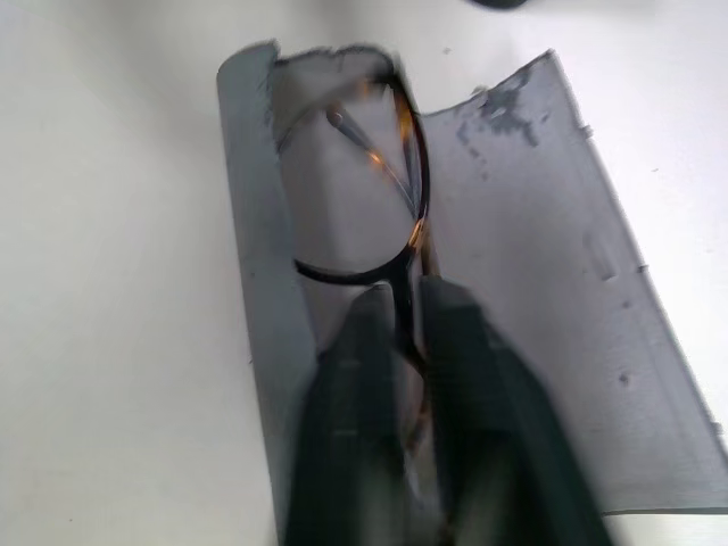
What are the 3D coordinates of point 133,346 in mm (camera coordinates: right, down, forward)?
(-60, 19, 115)

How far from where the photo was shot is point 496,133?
168 millimetres

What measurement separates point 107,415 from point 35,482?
2.0 centimetres

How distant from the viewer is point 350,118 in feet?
0.484

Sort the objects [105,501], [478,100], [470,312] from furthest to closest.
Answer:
[478,100], [105,501], [470,312]

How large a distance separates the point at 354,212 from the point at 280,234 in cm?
4.5

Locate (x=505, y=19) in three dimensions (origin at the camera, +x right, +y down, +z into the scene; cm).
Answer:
(6.4, -11.4, 20.0)

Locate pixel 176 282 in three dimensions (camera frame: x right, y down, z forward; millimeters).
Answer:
(-51, 3, 122)

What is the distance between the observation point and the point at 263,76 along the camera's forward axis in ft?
0.372

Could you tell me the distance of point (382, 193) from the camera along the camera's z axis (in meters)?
0.143

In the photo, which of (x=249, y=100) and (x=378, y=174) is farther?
(x=378, y=174)

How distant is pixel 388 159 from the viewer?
145 mm

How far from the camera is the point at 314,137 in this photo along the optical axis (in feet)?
0.473

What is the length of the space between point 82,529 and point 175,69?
132mm

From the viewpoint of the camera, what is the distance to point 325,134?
145 mm

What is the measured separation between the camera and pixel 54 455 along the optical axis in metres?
0.103

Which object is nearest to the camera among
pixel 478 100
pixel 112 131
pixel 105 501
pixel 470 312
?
pixel 470 312

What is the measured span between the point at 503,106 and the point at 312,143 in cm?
8.1

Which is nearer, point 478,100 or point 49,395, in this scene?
point 49,395

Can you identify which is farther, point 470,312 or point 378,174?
point 378,174

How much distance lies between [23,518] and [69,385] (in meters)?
0.029

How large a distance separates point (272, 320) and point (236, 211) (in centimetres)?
3.1

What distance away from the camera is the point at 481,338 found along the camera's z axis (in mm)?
73
